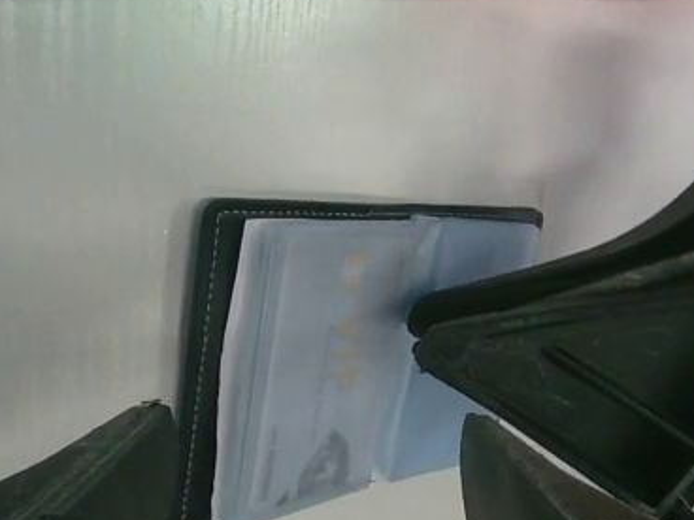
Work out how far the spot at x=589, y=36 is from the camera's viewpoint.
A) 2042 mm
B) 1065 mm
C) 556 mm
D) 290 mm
D) 290 mm

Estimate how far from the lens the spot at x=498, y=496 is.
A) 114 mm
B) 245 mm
A) 114 mm

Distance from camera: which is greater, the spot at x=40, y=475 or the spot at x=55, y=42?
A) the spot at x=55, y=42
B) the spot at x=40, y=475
A) the spot at x=55, y=42

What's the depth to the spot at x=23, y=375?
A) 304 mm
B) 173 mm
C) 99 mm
B) 173 mm

